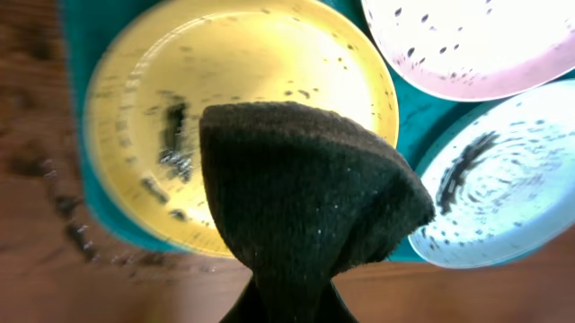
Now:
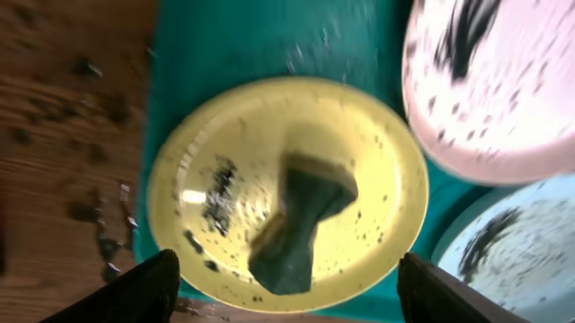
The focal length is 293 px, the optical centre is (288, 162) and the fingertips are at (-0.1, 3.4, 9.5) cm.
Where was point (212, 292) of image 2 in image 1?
[182, 241]
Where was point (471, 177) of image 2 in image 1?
[442, 97]
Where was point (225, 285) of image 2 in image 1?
[196, 234]
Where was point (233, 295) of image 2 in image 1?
[205, 243]
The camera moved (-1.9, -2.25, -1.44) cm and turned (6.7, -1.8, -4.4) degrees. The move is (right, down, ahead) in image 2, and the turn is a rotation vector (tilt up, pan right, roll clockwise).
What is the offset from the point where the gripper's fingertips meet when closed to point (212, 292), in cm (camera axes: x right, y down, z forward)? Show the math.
Same point in image 1: (182, 241)
Lens distortion: small
Without the rotation = (182, 241) rotated by (-6.7, 1.8, 4.4) degrees = (181, 270)
Disparity in x = 181 − 212 = -31 px
Pixels from centre = 181 − 288 = -107 px
Depth = (focal length × move right − pixels from centre × move ahead) / disparity = (293 × (-1.9) − (-107) × (-1.44)) / (-31) = (-556.7 − 154.08) / (-31) = -710.78 / (-31) = 22.9 cm
Right of the camera ≈ -6.0 cm
Down from the camera ≈ 10.3 cm
From the fingertips = (right, down, depth) − fingertips = (-6.0, 10.3, 22.9) − (-0.1, 3.4, 9.5) = (-5.9, 6.9, 13.4) cm
Between the fingers? no
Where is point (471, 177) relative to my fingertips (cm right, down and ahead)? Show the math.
Same point in image 1: (442, 97)
Lens distortion: small
Without the rotation = (442, 97) rotated by (-6.7, 1.8, 4.4) degrees = (455, 144)
Disparity in y = 144 − 177 = -33 px
Pixels from centre = 144 − 162 = -18 px
Depth = (focal length × move down − pixels from centre × move ahead) / disparity = (293 × (-2.25) − (-18) × (-1.44)) / (-33) = (-659.25 − 25.92) / (-33) = -685.17 / (-33) = 20.8 cm
Right of the camera = (x − centre x) × depth / focal length = (471 − 288) × 20.8 / 293 = 13.0 cm
Down from the camera = (y − centre y) × depth / focal length = (177 − 162) × 20.8 / 293 = 1.1 cm
From the fingertips = (right, down, depth) − fingertips = (13.0, 1.1, 20.8) − (-0.1, 3.4, 9.5) = (13.1, -2.3, 11.3) cm
Between the fingers? no
